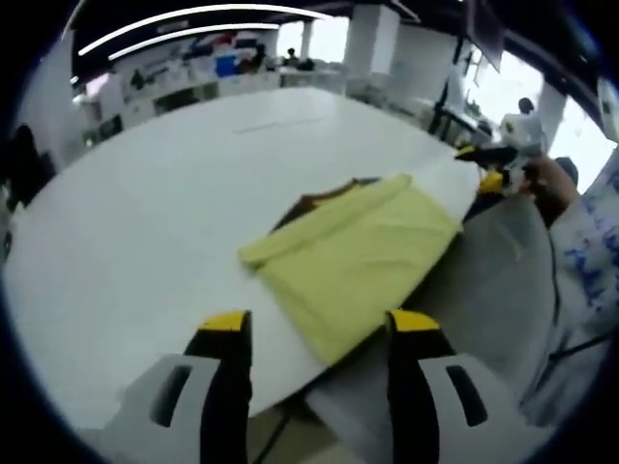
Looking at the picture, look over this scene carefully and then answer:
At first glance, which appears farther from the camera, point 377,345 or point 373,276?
point 373,276

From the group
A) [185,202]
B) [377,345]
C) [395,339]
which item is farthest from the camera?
[185,202]

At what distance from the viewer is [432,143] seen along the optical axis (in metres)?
0.666

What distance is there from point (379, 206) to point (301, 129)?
0.371 meters

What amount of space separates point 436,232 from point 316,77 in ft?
9.369

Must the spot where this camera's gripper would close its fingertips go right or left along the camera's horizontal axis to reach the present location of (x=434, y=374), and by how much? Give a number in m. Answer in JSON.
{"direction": "right", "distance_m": 0.045}

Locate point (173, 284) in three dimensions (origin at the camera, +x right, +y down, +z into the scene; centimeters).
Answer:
(-17.9, 7.2, 20.5)

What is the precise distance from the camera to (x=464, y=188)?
1.493 ft

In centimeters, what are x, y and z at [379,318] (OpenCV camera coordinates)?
(7.1, 10.3, 20.9)

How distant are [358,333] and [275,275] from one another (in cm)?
11.5

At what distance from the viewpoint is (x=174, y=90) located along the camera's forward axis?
1.429 meters

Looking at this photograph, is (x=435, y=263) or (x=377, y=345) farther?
(x=435, y=263)

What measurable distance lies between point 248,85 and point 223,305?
2.526 meters

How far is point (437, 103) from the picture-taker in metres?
0.787

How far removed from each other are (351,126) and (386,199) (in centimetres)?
40.7

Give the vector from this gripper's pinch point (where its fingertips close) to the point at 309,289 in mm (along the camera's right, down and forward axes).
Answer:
(-5, 20, 102)

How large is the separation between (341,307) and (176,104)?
3.387 metres

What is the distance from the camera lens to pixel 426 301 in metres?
0.232

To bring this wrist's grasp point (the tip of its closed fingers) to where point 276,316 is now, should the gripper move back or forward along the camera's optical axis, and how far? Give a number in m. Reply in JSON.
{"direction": "forward", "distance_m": 0.078}

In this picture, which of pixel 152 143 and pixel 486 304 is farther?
pixel 152 143

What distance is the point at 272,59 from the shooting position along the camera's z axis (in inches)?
77.65

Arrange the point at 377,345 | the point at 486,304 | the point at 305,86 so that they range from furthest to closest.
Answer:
the point at 305,86 → the point at 486,304 → the point at 377,345

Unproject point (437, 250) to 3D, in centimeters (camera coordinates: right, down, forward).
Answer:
(18.9, 3.7, 28.1)

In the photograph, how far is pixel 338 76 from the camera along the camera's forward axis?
2333mm

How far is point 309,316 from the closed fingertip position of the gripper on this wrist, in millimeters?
91

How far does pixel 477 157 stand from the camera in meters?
0.298

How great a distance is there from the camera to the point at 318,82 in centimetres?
231.1
